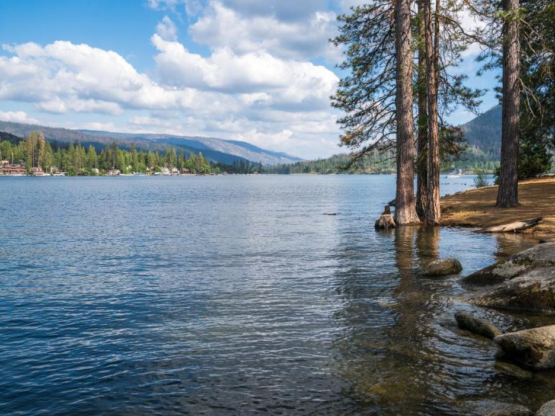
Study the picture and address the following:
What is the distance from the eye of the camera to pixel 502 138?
24.6m

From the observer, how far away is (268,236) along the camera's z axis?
2533cm

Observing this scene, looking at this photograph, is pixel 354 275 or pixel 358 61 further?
pixel 358 61

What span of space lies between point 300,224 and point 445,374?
24.6m

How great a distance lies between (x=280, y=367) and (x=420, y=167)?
2130 centimetres

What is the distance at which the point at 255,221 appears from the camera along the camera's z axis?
33815 millimetres

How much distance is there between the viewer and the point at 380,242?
20.9 metres

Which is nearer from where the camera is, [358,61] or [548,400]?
[548,400]

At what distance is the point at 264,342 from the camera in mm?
8688

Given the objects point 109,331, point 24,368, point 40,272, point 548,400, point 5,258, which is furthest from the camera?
point 5,258

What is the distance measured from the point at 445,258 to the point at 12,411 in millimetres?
13114

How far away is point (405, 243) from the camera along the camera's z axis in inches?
787

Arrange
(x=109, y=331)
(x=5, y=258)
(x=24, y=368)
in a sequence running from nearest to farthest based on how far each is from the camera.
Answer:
(x=24, y=368)
(x=109, y=331)
(x=5, y=258)

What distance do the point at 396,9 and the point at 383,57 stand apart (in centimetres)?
358

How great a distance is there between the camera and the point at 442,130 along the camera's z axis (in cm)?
2706

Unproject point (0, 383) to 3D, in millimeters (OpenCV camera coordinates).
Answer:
(-4727, 2990, 7591)

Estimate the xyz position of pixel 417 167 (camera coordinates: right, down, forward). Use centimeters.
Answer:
(893, -258, 2609)

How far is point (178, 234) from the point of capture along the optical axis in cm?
2707

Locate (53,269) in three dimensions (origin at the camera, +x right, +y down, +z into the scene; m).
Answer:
(-8.81, 2.43, 17.22)

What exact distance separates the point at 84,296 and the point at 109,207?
40.2 metres

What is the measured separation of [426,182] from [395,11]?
10.4 metres

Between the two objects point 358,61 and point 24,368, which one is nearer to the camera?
point 24,368

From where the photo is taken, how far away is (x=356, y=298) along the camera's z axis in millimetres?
11467
